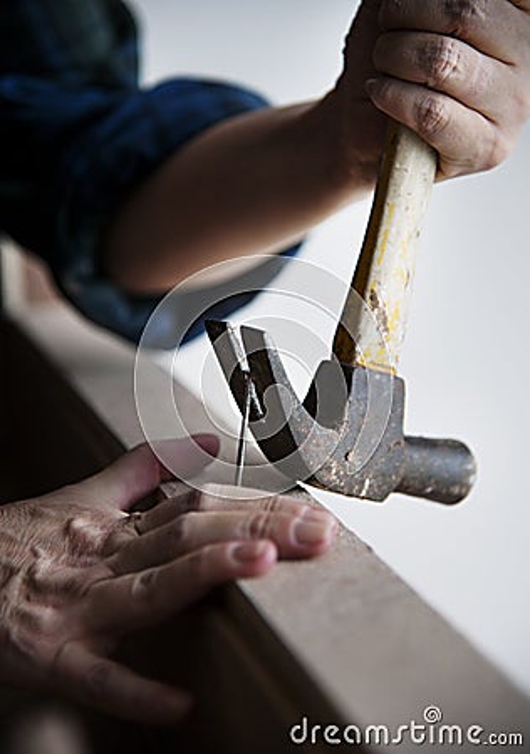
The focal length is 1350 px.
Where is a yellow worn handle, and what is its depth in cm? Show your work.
Pixel: (388, 257)
Edge pixels: (364, 364), (411, 133)
Size in pixels = sqrt((411 - 364)**2 + (364 - 133)**2) = 236 px
Physical size ~ 11.1 cm
Distance = focal length * physical size / size in pixels = 1350 * 11.1 / 236 = 63.5 cm
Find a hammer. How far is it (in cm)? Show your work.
Pixel: (358, 366)
Edge pixels: (331, 490), (398, 124)
Size in pixels = sqrt((398 - 331)**2 + (490 - 124)**2) = 372 px
Physical size ~ 17.3 cm
Distance = focal length * physical size / size in pixels = 1350 * 17.3 / 372 = 62.8 cm
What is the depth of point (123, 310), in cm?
93.6
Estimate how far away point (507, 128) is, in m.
0.654
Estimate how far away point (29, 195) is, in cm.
94.9
